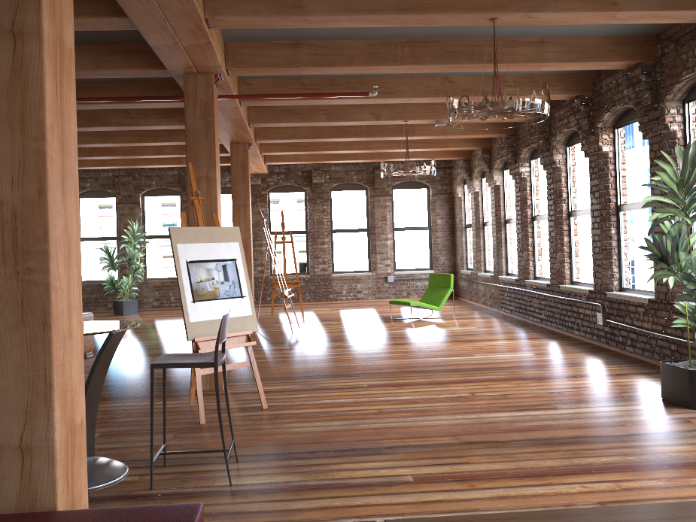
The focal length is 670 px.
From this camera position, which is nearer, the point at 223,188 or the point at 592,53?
the point at 592,53

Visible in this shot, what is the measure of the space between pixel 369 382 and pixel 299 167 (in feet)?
31.9

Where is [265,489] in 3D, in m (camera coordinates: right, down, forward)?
(-0.46, 1.29, 3.82)

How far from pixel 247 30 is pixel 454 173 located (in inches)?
397

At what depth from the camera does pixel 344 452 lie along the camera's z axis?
4.44 meters

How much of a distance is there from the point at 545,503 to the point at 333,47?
4645 millimetres

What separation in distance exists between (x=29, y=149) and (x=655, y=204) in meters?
4.74

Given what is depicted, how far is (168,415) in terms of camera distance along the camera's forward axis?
5572 millimetres

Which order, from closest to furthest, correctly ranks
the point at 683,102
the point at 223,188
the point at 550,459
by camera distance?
the point at 550,459 → the point at 683,102 → the point at 223,188

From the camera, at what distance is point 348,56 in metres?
6.50

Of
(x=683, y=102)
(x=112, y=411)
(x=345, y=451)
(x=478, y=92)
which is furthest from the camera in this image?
(x=683, y=102)

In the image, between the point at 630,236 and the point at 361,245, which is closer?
the point at 630,236

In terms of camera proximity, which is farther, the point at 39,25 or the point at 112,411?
the point at 112,411

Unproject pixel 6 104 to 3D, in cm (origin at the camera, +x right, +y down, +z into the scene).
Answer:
(-106, -48, 204)

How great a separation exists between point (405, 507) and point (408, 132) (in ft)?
27.1

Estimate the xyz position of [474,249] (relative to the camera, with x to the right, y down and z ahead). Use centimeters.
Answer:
(270, -25, 1424)

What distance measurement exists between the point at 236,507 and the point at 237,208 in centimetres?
765

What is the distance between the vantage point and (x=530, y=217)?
36.2 ft

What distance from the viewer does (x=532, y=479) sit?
3.84 metres

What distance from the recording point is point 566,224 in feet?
31.5

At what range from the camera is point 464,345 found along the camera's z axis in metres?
8.76

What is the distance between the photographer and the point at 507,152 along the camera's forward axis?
11163 millimetres

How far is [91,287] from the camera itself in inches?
606
